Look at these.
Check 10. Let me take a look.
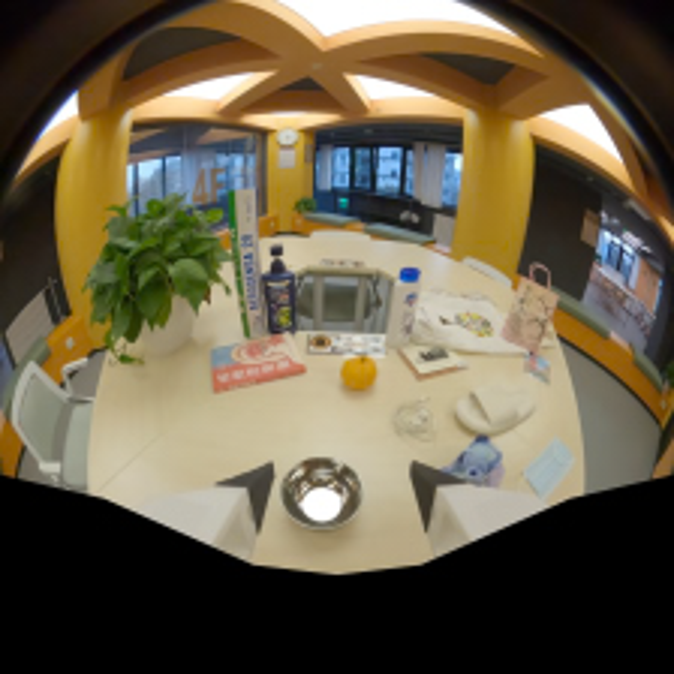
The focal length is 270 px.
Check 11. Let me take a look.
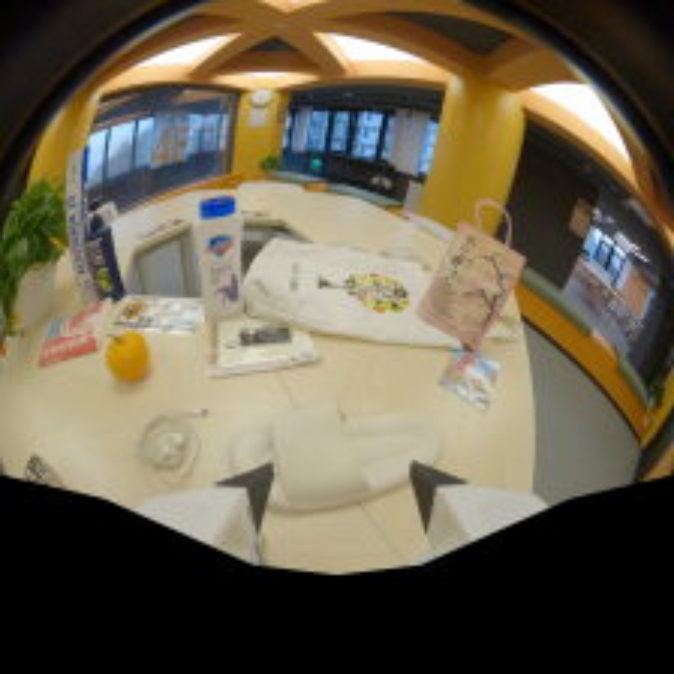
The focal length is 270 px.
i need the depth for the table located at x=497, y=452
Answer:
306 millimeters
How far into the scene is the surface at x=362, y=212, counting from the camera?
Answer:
1108 millimeters
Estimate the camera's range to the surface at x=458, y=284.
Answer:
459 millimeters
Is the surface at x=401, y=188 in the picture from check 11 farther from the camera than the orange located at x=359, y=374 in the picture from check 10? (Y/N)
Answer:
Y
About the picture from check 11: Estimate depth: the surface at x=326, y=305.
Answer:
479 millimeters
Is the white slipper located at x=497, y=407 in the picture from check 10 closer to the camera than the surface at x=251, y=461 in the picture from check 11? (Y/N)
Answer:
N
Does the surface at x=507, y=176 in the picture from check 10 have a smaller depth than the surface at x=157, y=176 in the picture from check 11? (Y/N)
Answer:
Y
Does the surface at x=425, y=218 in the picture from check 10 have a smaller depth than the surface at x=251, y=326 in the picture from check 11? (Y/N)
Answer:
N
